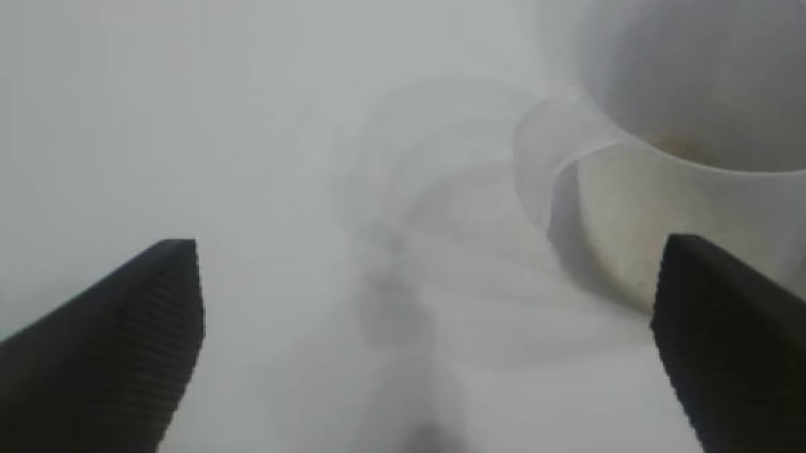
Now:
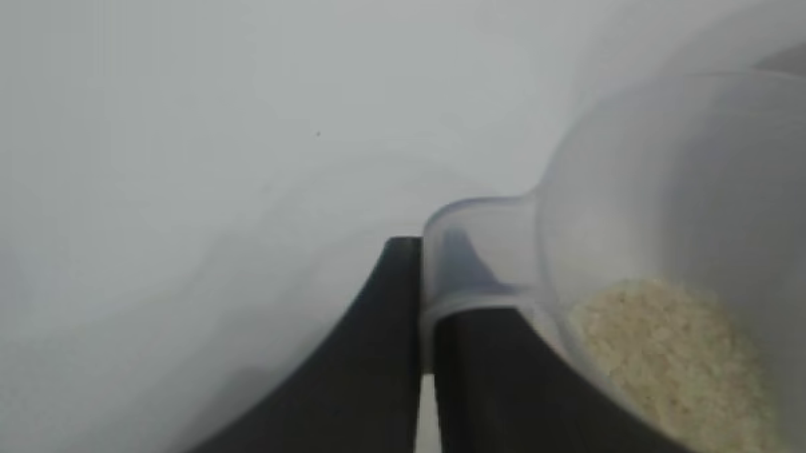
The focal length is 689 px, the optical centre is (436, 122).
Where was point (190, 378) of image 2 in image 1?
[278, 232]
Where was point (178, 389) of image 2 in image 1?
[271, 239]
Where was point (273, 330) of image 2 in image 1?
[332, 196]
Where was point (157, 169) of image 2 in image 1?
[226, 101]
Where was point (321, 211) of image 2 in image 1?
[355, 116]
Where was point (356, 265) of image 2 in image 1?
[385, 148]
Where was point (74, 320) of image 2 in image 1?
[187, 205]
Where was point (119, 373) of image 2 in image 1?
[227, 234]
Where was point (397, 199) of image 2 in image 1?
[411, 102]
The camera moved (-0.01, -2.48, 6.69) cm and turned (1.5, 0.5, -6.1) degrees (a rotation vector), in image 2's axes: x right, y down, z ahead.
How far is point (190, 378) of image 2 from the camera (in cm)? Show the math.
In image 1: (278, 232)
Lens distortion: small
Without the rotation = (278, 232) rotated by (-1.5, -0.5, 6.1) degrees = (259, 233)
Parallax in y = 233 - 378 = -145 px
Pixels from centre = 233 - 122 = 111 px
Depth = (focal length * move down - pixels from centre * move ahead) / parallax = (689 * (-2.48) - 111 * 6.69) / (-145) = (-1708.72 - 742.59) / (-145) = -2451.31 / (-145) = 16.9 cm
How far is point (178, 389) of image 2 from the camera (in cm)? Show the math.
In image 1: (271, 239)
Lens distortion: small
Without the rotation = (271, 239) rotated by (-1.5, -0.5, 6.1) degrees = (251, 239)
Parallax in y = 239 - 389 = -150 px
Pixels from centre = 239 - 122 = 117 px
Depth = (focal length * move down - pixels from centre * move ahead) / parallax = (689 * (-2.48) - 117 * 6.69) / (-150) = (-1708.72 - 782.73) / (-150) = -2491.45 / (-150) = 16.6 cm
